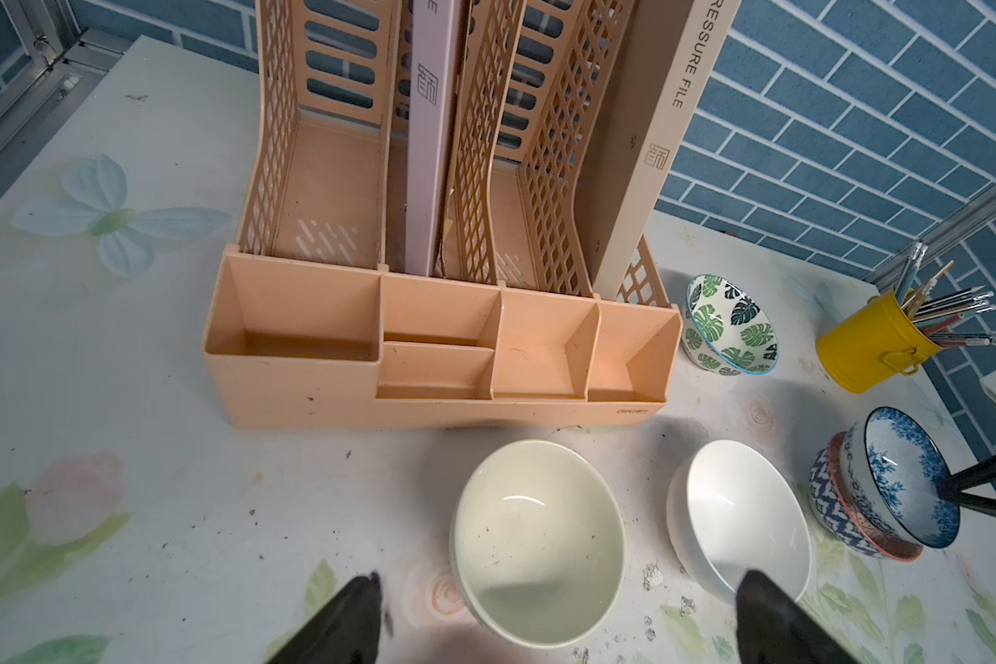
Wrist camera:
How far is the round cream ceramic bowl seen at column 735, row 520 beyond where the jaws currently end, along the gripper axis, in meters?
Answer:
0.196 m.
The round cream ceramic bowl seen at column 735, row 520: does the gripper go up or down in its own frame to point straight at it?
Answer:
Down.
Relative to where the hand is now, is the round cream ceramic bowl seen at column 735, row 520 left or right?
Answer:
Right.
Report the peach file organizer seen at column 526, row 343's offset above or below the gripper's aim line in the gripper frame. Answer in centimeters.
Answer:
8.8 cm down.
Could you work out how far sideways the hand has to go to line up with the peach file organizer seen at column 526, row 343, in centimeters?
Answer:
2.9 cm left.
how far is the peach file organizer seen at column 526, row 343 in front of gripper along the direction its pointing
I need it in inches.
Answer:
10.0 in.
